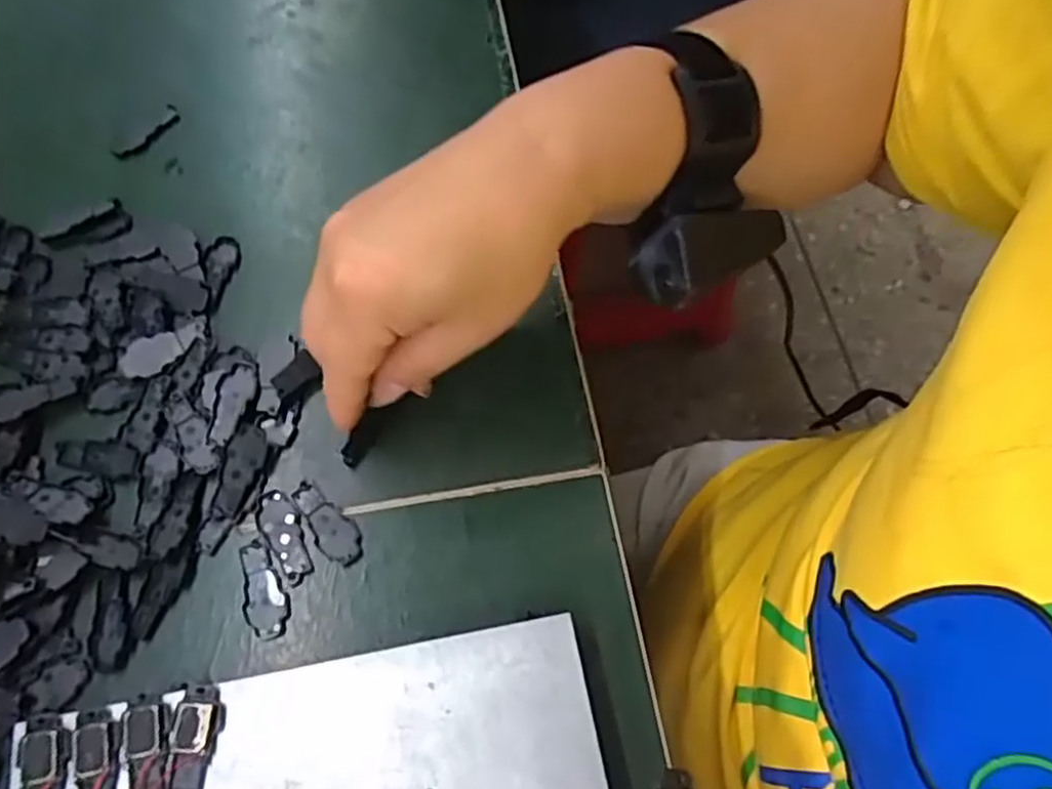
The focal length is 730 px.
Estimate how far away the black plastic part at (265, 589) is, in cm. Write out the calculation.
Edge pixels: (245, 544), (276, 638)
True span ≈ 3.8 cm
Span in the image = √((276 - 245)² + (638 - 544)²) = 99 px
Depth = focal length · true span / span in the image = 730 · 3.8 / 99 = 28.0 cm
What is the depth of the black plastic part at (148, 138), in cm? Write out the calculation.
Edge pixels: (117, 159), (178, 110)
True span ≈ 4.0 cm
Span in the image = √((178 - 117)² + (159 - 110)²) = 78 px
Depth = focal length · true span / span in the image = 730 · 4.0 / 78 = 37.4 cm
